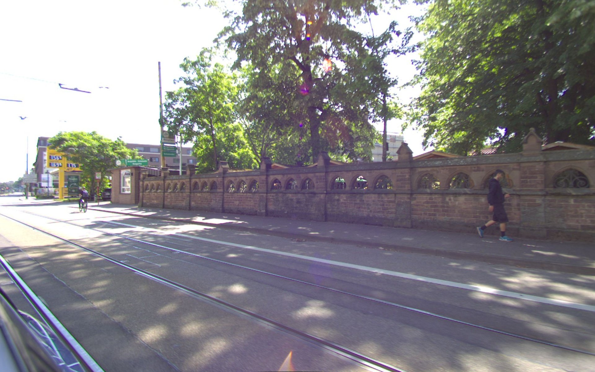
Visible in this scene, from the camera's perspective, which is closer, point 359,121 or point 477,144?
point 359,121

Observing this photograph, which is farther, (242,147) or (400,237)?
(242,147)

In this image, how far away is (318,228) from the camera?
11537 millimetres

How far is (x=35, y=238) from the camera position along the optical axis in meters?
9.90

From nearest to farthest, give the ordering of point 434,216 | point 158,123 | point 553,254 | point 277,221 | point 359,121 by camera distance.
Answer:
point 553,254 < point 434,216 < point 277,221 < point 359,121 < point 158,123

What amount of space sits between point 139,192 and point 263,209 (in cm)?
1795

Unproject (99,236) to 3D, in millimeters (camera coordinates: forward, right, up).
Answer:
(10358, -6493, -1677)

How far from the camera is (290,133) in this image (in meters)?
20.6

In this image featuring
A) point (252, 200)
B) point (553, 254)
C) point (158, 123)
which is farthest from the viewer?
point (158, 123)

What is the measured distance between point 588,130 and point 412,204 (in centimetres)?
1074

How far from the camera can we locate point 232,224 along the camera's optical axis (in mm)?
13902

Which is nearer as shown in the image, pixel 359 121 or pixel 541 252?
pixel 541 252

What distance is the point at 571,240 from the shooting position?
302 inches

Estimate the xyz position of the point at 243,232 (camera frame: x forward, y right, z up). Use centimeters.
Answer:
(1205, -192, -178)

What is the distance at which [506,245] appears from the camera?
7.63m

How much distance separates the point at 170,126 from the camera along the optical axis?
19.9m

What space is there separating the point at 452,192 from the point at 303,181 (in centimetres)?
606

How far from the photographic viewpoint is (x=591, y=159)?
24.6 ft

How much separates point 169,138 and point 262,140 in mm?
20335

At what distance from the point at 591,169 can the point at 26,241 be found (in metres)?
15.7

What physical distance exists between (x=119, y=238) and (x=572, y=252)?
12.3 meters

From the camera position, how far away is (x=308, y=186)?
13535 mm

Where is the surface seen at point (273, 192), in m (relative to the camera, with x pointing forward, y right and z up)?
(14.83, -0.92, -0.33)
